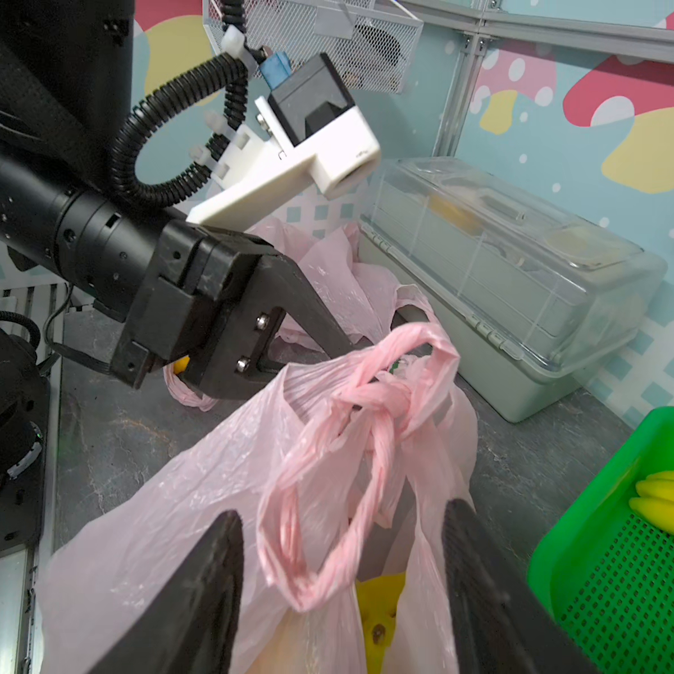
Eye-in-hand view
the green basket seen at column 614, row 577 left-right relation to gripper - Right.
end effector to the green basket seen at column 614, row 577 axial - 18 cm.
